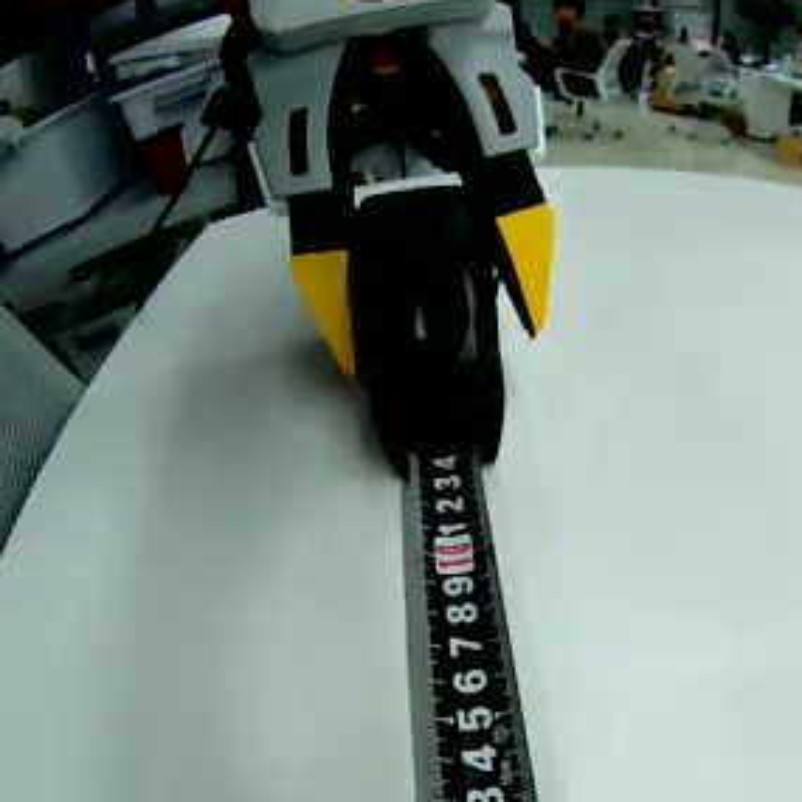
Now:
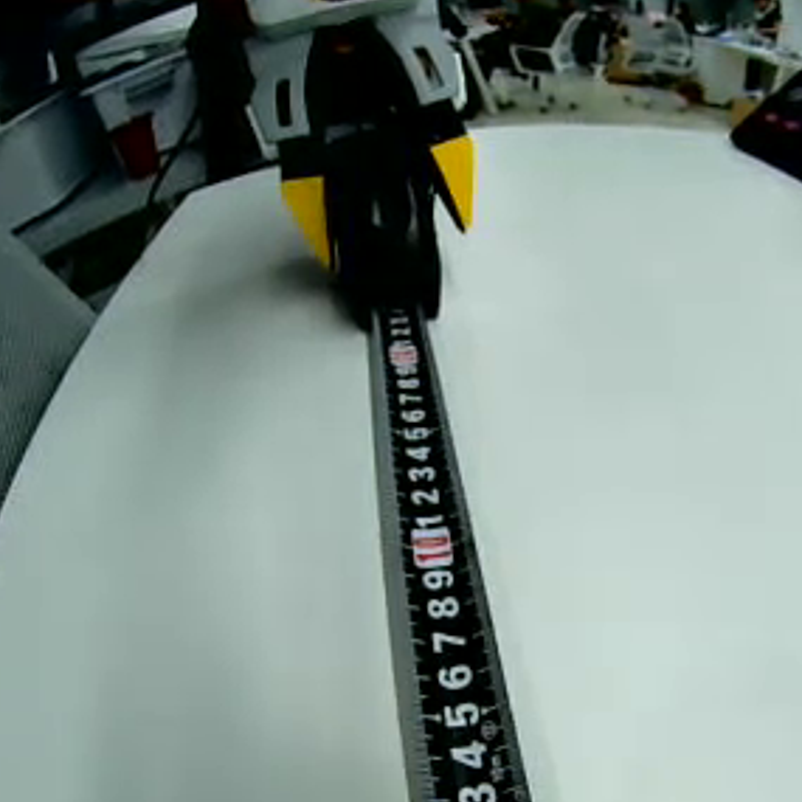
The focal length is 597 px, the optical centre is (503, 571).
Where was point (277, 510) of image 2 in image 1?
[282, 764]
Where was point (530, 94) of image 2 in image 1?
[574, 120]
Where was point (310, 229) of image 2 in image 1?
[329, 322]
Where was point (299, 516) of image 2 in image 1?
[311, 780]
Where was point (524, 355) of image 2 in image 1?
[608, 533]
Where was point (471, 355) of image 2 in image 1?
[538, 527]
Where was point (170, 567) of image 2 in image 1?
out of view
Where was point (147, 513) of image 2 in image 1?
[122, 725]
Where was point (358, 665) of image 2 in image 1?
out of view
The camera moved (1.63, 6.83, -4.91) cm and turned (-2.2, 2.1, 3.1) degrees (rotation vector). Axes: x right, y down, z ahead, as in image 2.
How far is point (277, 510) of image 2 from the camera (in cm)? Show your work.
Same point in image 1: (282, 764)
Lens distortion: too large to triangulate
Depth ≈ 19.1 cm
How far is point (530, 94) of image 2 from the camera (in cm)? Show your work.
Same point in image 1: (574, 120)
Lens distortion: too large to triangulate
Depth ≈ 317.0 cm
